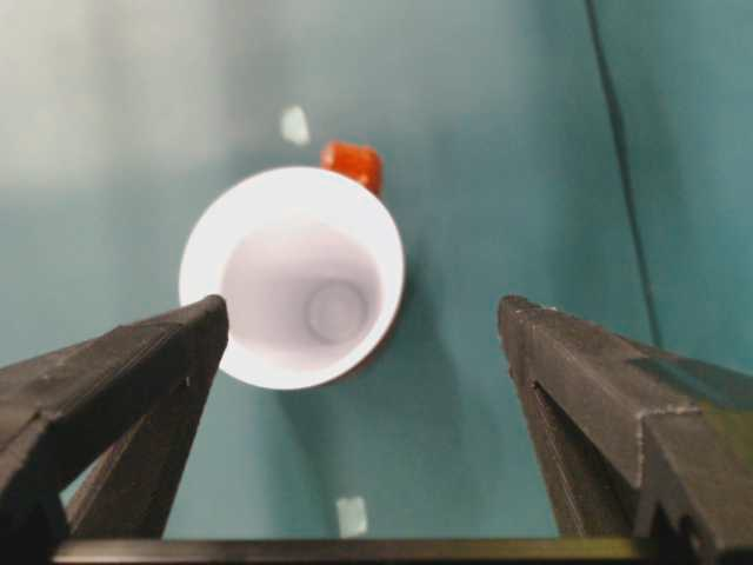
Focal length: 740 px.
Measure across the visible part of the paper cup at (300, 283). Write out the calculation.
Physical size ≈ 7.8 cm
Endpoints: (256, 174), (339, 376)
Size in pixels = √((339 − 256)² + (376 − 174)²) = 218 px
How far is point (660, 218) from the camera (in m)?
0.35
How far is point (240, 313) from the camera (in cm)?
29.0
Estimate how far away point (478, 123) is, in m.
0.35
